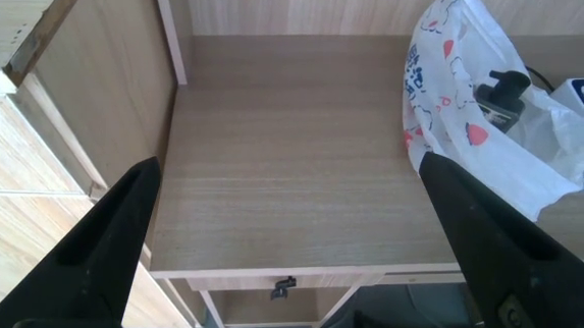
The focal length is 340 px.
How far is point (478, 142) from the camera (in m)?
0.391
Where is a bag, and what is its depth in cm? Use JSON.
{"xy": [471, 112], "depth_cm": 38.8}
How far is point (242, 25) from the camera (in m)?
0.623
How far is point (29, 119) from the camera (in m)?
0.238
